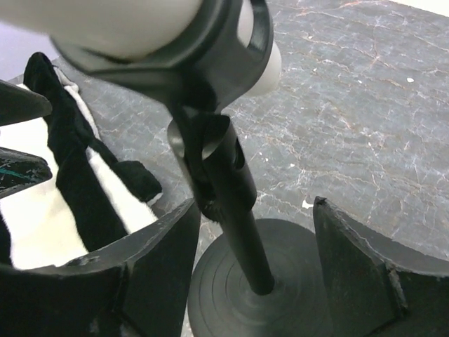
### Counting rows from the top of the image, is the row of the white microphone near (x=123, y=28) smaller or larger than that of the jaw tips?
The row number is smaller for the white microphone near (x=123, y=28).

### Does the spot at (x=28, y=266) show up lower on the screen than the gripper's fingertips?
Yes.

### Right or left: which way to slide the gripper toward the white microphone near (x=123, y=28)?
Easy: left.

